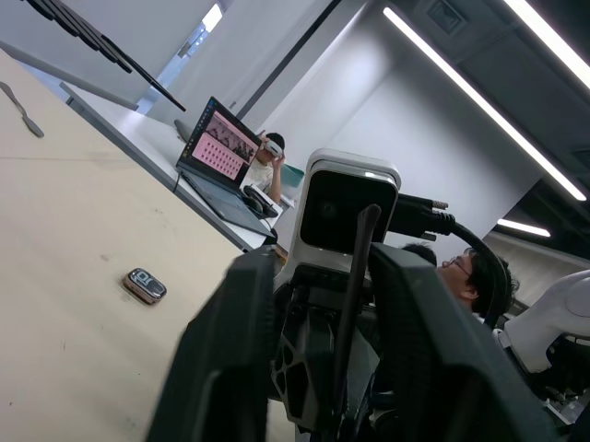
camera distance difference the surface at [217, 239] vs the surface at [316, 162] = 21.7 in
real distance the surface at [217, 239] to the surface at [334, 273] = 22.9 in
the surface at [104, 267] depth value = 13.8 in
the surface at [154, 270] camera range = 16.5 in
